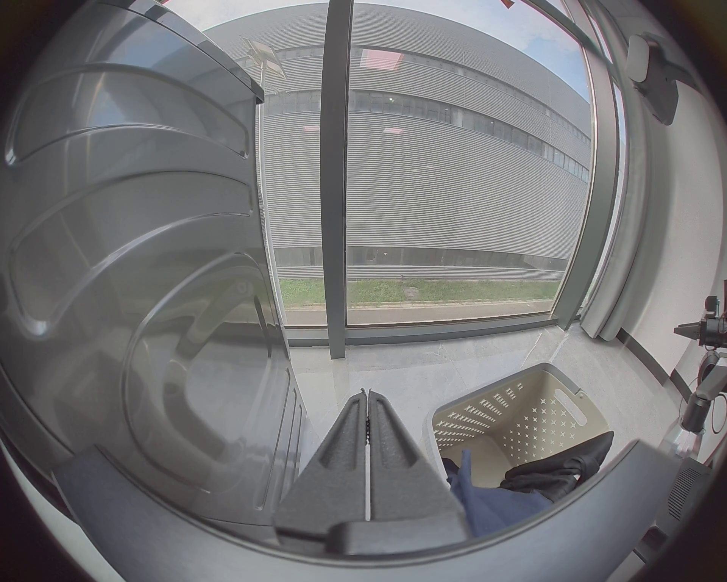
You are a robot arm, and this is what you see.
Would you say the point at (235, 423) is behind the point at (417, 200), depth-wise, from the camera's view? Answer yes or no.
No.
Depth-wise, which is further back, the point at (362, 245) or the point at (278, 383)?
The point at (362, 245).
Could you work out the distance between the point at (278, 383) and the point at (372, 108)? Measure in cm.
85.2 cm.
What's the difference between how far the point at (409, 368) is and how far the point at (372, 108) is from the camera? Measure in cm.
25.1 cm.
What is the distance between the camera and the point at (366, 157)? Measure in cm.
60.8 cm.
